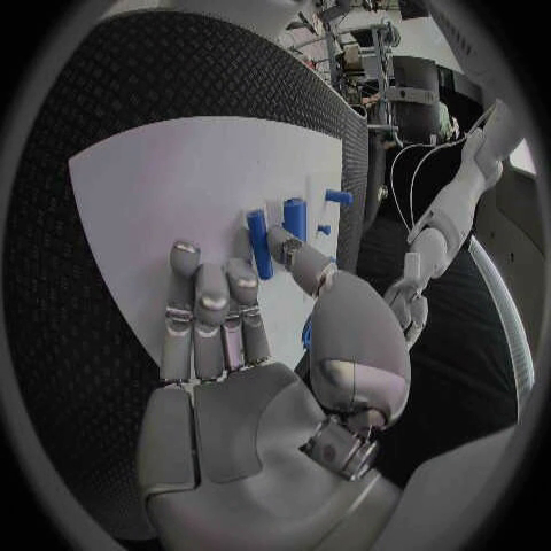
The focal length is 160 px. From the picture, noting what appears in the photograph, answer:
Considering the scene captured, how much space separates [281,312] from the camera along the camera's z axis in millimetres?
232

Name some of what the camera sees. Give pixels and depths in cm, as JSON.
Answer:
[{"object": "blue bar", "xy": [262, 243], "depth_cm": 13.9}, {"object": "small peg", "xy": [335, 195], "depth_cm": 22.6}, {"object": "blue cylinder", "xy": [295, 219], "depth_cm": 14.9}]

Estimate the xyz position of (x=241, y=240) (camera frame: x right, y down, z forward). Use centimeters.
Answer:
(-3.0, -2.5, 14.3)

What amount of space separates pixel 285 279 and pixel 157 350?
0.548 ft

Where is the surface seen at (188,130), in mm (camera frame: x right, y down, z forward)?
(-60, -82, 81)

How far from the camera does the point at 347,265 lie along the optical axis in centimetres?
51.5

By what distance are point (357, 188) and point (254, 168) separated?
44.4cm

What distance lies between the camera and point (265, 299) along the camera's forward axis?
0.192 meters

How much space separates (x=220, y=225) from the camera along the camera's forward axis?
123 millimetres

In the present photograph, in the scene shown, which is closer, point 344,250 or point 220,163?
point 220,163

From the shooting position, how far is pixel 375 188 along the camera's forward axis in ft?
3.495

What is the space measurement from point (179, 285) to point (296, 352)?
0.950ft

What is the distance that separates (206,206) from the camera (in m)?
0.108

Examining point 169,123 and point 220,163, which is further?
point 220,163

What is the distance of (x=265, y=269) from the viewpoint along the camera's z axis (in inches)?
5.93

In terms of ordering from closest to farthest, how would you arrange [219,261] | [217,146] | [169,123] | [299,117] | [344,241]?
[169,123] < [217,146] < [219,261] < [299,117] < [344,241]

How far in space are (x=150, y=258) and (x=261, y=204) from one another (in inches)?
4.24

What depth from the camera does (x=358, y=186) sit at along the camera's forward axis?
440mm
